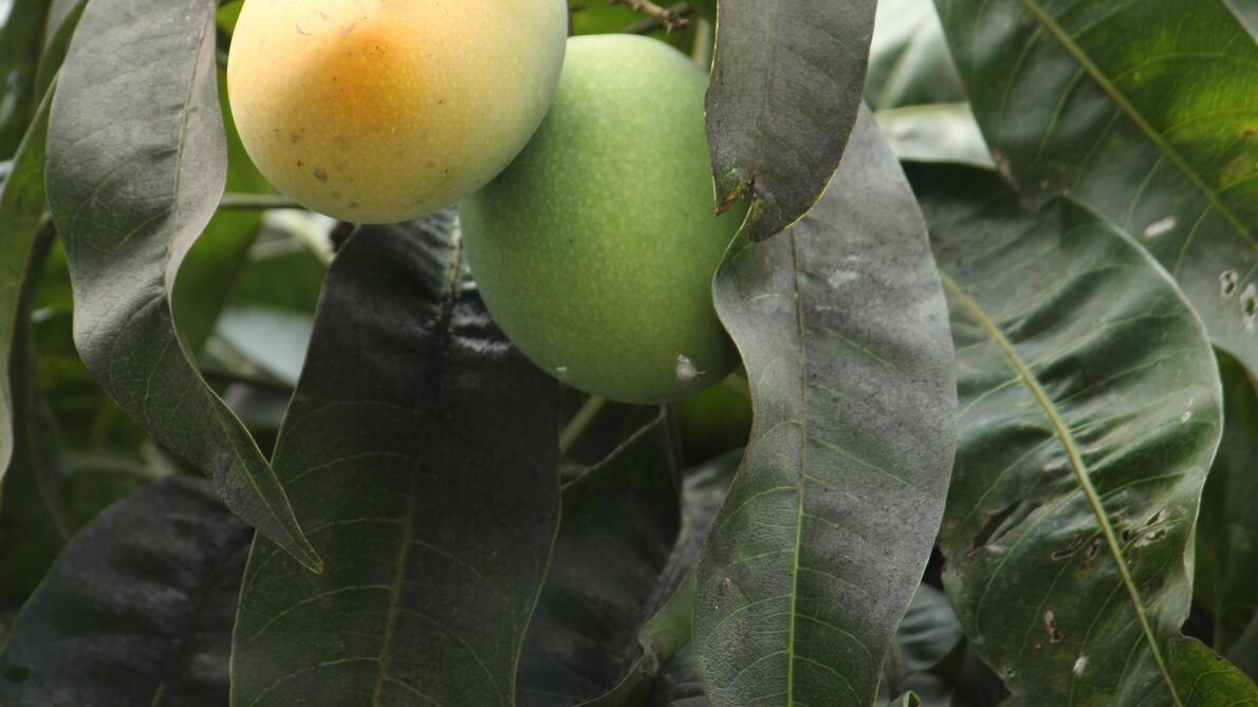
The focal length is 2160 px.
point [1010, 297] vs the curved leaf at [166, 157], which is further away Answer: point [1010, 297]
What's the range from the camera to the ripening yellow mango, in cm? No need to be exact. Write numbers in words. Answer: forty-eight centimetres
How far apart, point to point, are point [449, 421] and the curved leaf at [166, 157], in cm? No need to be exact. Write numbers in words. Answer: twelve centimetres
